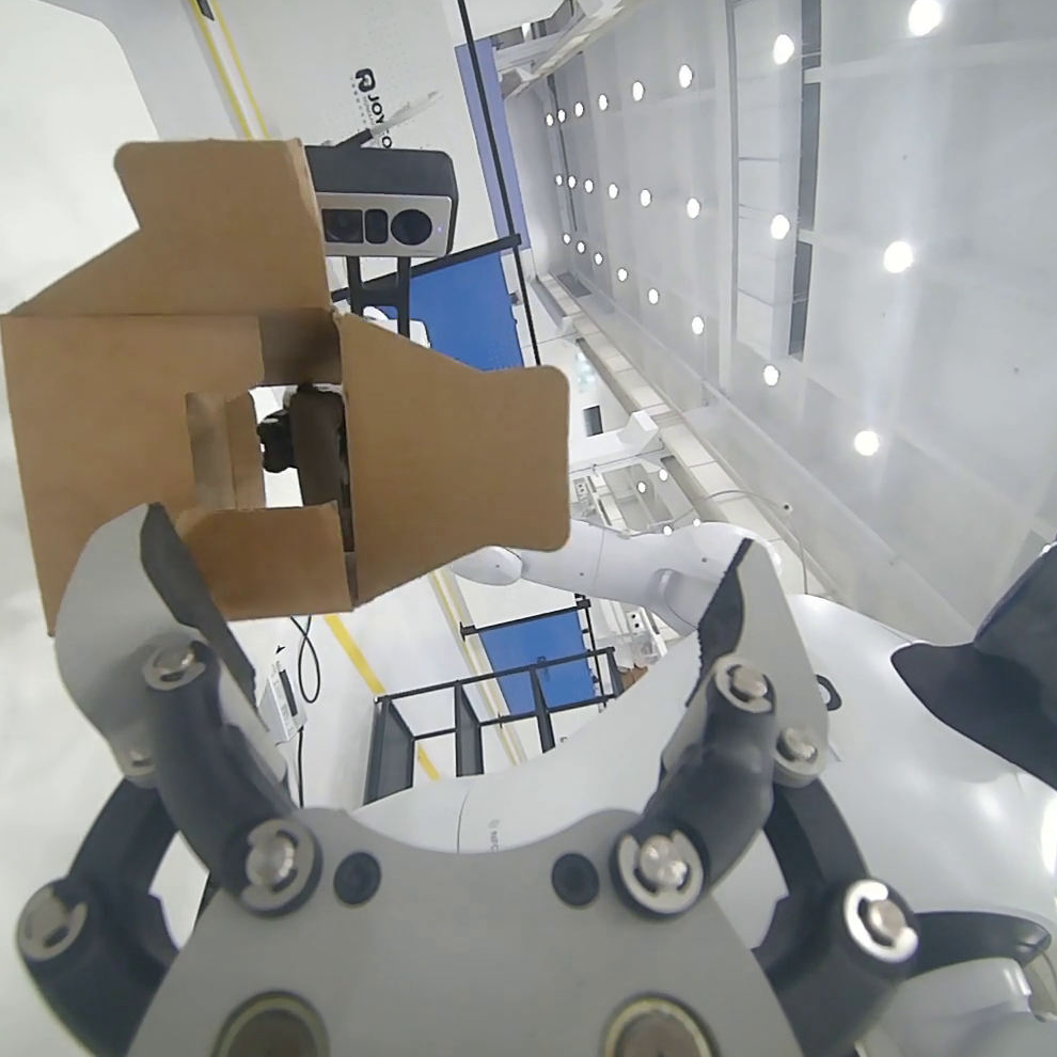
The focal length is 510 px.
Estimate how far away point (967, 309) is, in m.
2.95
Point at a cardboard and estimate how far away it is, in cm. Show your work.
Pixel: (136, 363)
Endpoints: (269, 142), (300, 613)
Apparent size = sqrt((300 - 269)^2 + (613 - 142)^2) = 472 px
Actual size ≈ 10.9 cm
Depth = focal length * actual size / apparent size = 510 * 10.9 / 472 = 11.8 cm
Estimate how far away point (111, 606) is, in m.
0.08
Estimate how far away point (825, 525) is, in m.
4.63
